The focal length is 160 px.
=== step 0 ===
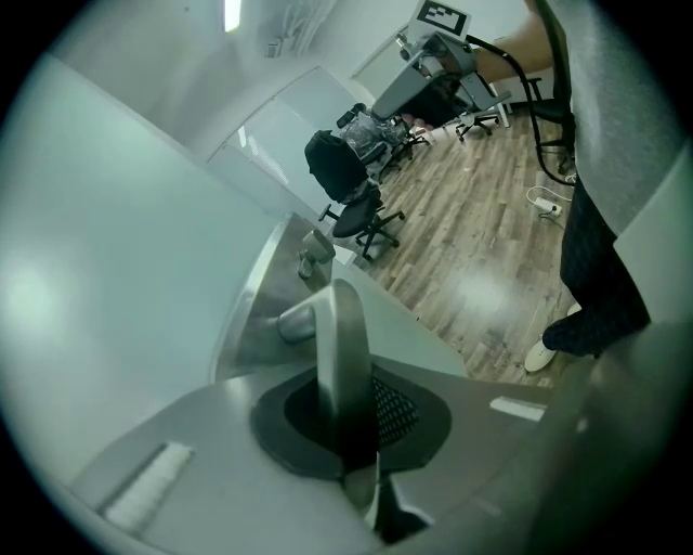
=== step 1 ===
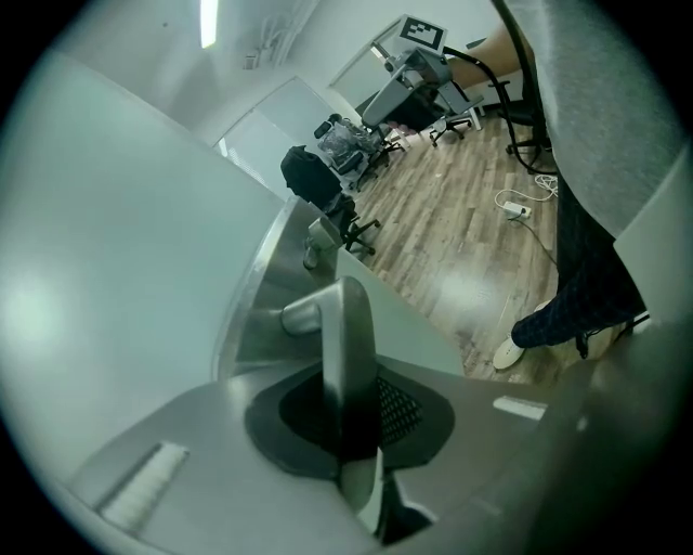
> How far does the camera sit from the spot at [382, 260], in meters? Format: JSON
{"answer_m": 1.42}
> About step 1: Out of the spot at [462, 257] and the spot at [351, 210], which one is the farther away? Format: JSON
{"answer": "spot at [351, 210]"}
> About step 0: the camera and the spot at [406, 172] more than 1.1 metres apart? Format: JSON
{"answer": true}
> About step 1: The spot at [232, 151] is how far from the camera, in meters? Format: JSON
{"answer_m": 1.85}
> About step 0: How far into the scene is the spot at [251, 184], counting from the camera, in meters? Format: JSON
{"answer_m": 2.01}
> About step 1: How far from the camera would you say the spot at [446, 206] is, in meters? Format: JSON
{"answer_m": 1.17}
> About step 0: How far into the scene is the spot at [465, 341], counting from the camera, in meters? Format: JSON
{"answer_m": 0.72}
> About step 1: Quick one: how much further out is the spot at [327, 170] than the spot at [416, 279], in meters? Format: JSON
{"answer_m": 0.18}
